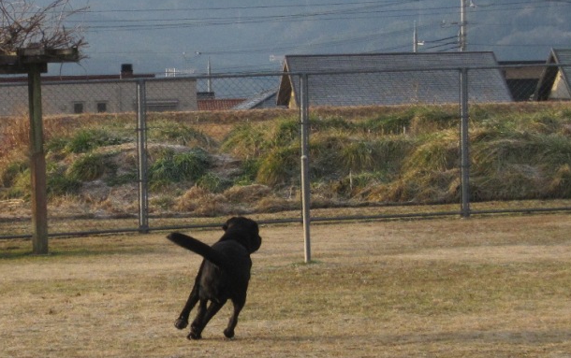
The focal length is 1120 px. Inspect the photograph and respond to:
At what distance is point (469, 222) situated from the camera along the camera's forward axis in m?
14.7

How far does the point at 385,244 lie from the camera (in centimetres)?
1272

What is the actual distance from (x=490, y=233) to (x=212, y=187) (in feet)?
17.1

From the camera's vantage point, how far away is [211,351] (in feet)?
22.8

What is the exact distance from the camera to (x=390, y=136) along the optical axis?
1851 cm

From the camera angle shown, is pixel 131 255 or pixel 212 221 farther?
pixel 212 221

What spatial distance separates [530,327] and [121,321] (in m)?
2.88

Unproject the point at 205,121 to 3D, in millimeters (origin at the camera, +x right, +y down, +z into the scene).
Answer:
(-1827, -1304, 25713)

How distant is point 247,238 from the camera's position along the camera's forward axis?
7.72 meters

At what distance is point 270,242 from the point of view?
13.2m

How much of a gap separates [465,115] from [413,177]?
8.54ft

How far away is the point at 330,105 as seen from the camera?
3351cm

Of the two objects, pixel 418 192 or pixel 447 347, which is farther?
pixel 418 192

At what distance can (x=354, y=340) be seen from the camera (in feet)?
23.6

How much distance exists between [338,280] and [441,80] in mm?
30481

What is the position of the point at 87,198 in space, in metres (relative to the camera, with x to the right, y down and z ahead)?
(-2.97, 0.30, 16.95)

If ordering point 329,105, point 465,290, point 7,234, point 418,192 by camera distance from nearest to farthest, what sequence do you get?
point 465,290 → point 7,234 → point 418,192 → point 329,105

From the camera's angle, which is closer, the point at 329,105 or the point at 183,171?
the point at 183,171

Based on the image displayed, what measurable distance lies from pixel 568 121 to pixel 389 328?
1356 cm

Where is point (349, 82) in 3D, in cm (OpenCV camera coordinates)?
(204, -307, 3569)

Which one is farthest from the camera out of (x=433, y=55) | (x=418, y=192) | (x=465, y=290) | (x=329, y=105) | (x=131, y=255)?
(x=433, y=55)

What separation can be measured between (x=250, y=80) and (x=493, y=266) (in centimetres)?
915

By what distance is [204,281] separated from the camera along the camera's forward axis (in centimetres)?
720
